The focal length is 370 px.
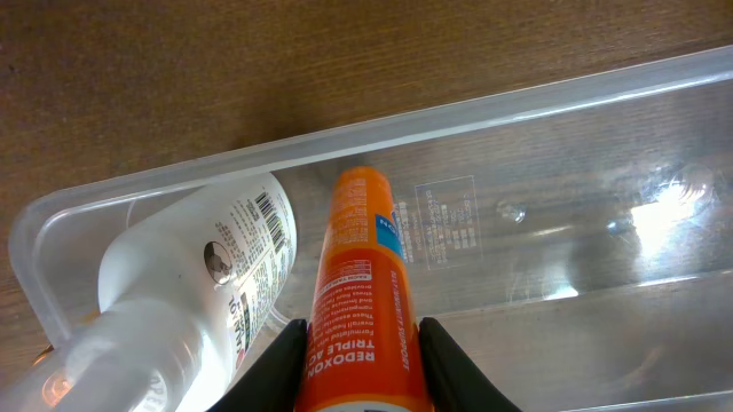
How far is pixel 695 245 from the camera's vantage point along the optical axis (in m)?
0.192

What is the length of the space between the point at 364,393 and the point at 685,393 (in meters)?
0.262

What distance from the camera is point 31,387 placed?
3.04 inches

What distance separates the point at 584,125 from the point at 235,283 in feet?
0.555

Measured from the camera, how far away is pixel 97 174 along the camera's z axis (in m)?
0.196

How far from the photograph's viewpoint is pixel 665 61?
0.545 feet

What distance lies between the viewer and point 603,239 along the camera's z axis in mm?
194

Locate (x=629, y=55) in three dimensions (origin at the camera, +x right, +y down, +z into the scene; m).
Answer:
(0.118, -0.068, 0.166)

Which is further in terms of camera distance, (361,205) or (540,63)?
(540,63)

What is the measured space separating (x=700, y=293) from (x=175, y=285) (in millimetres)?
256

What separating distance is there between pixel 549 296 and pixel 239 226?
0.556 feet

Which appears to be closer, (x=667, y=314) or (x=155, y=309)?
(x=155, y=309)

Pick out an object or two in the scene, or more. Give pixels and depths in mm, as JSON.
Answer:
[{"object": "orange Redoxon tube", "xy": [365, 299], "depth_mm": 85}, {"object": "white bottle", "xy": [206, 285], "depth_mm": 106}]

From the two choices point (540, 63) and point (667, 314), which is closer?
point (540, 63)

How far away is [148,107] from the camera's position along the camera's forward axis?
183mm

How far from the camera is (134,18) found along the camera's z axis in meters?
0.170

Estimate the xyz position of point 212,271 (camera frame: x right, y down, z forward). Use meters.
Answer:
(-0.046, 0.019, 0.110)

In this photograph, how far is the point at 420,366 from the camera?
7.7cm
